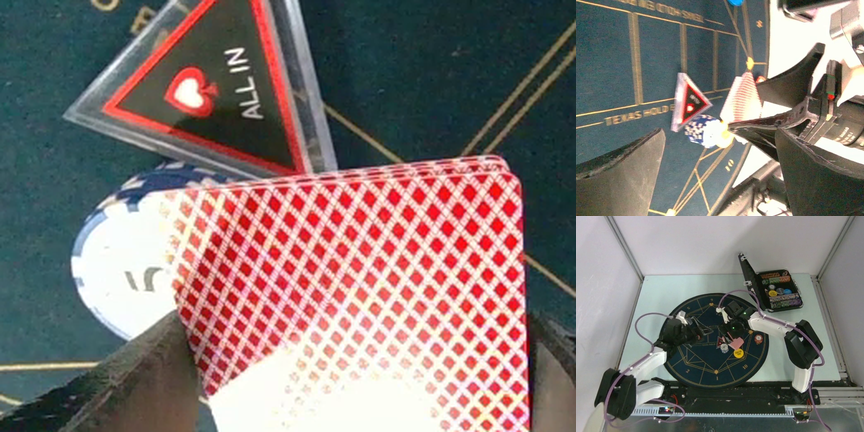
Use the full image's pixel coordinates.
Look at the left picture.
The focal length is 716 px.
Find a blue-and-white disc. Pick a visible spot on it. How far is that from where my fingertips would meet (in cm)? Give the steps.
Where the fingertips would meet: pixel (360, 321), depth: about 14.9 cm
Blue-and-white disc: pixel (120, 272), depth: about 16.6 cm
Forward = object depth - fingertip depth = 16.6 - 14.9 = 1.7 cm
Right of the fingertips: about -5.6 cm
Down from the fingertips: about -0.9 cm
Straight-line distance = sqrt(forward^2 + right^2 + down^2) = sqrt(1.7^2 + (-5.6)^2 + (-0.9)^2) = 5.9 cm
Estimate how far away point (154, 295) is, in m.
0.167
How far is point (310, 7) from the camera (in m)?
0.164
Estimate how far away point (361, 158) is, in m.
0.179
